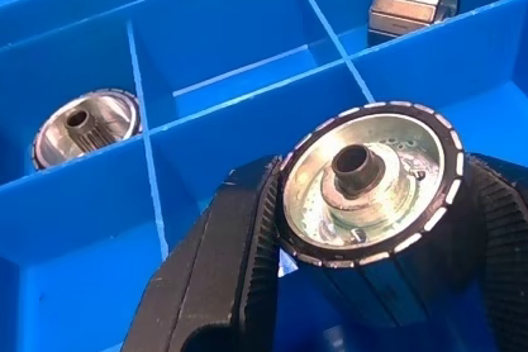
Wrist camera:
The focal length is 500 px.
**Question:** distance from camera to the metal rollers?
**Answer:** 3.2 inches.

**Question:** I'd like to know the width of the metal rollers.
**Answer:** 1.3 inches.

